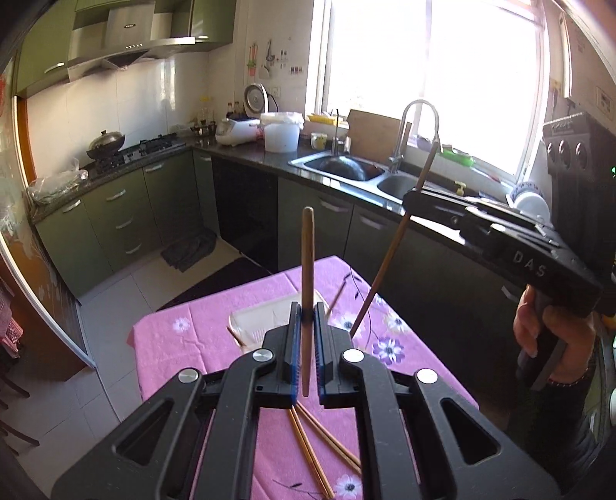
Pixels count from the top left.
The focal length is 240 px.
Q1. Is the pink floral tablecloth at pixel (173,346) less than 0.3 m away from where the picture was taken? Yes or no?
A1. no

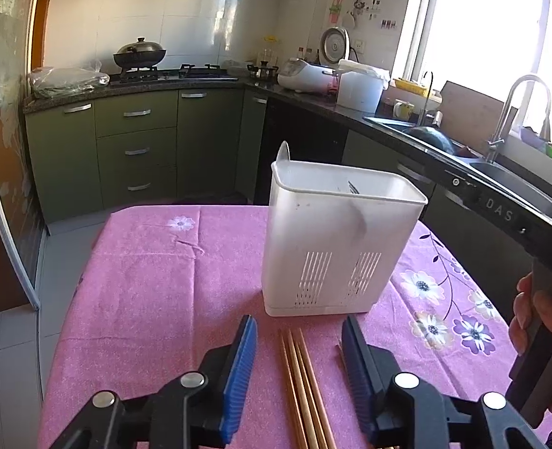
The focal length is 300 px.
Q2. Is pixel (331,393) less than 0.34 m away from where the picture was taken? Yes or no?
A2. yes

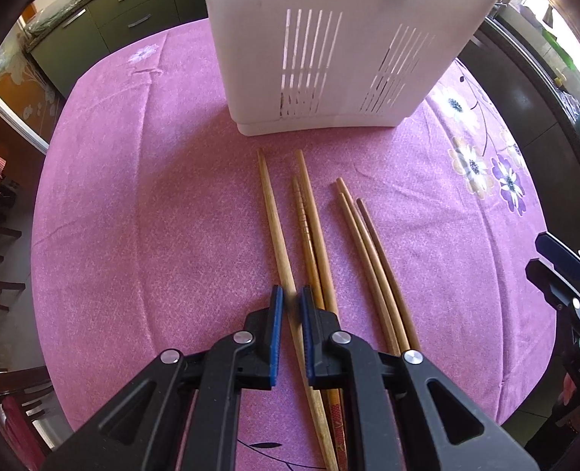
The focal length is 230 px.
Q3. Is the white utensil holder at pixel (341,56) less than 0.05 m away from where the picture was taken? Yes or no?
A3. no

